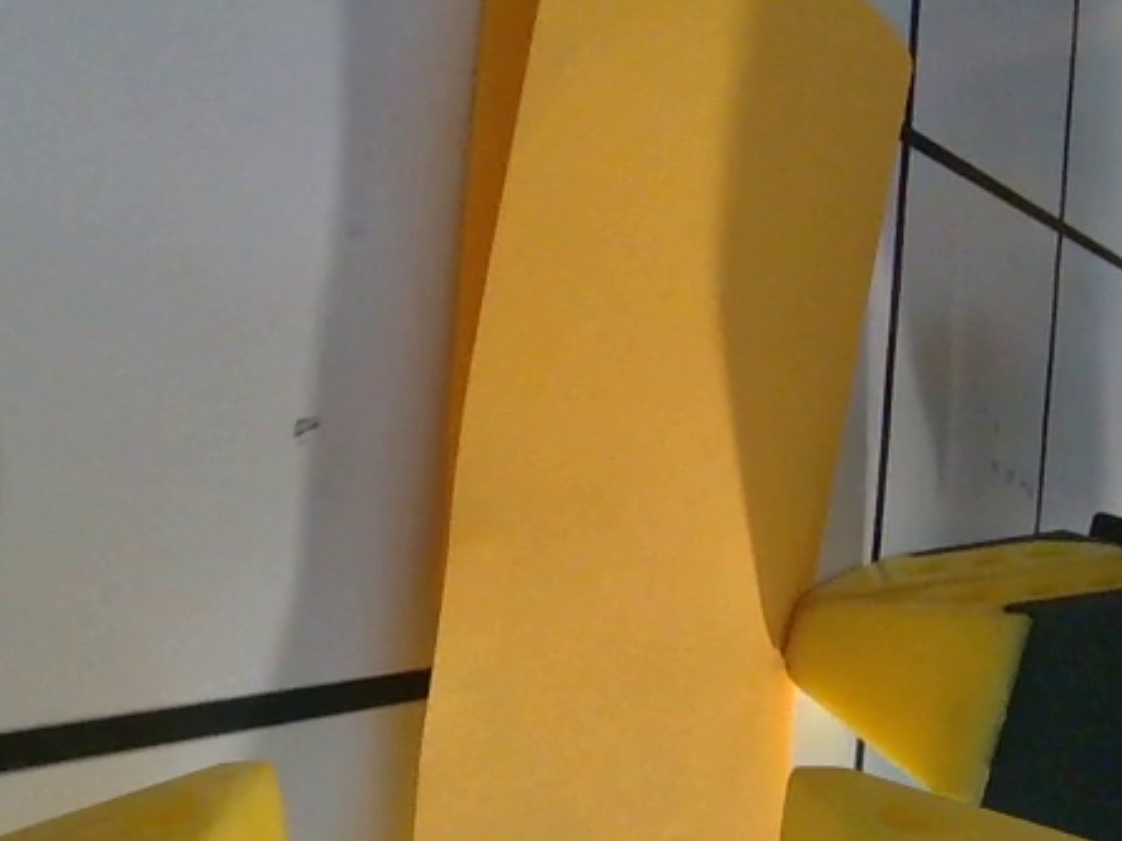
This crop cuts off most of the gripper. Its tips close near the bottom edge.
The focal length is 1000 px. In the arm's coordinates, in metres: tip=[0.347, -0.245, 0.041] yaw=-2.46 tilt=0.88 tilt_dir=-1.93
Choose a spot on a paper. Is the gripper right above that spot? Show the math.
Paper: at (646, 475)
Spot straight below the gripper: (335, 736)
Offset right in the image ≈ 0.053 m
Offset up in the image ≈ 0.028 m
Image right, in the arm's axes = (cos(yaw), sin(yaw)) = (cos(-2.46), sin(-2.46)) = (-0.777, -0.630)
Image up, in the arm's axes = (-sin(yaw), cos(yaw)) = (0.630, -0.777)
Move = offset right × image right + offset up × image up = 0.053 × (-0.777, -0.630) + 0.028 × (0.630, -0.777) = (-0.024, -0.055) m
Goal = tip + move = (0.347, -0.245) + (-0.024, -0.055) = (0.323, -0.300) m
Distance to move = √((-0.024)² + (-0.055)²) = 0.060 m
Lined up (within 0.02 m)? 0.060 ≥ 0.02, so no
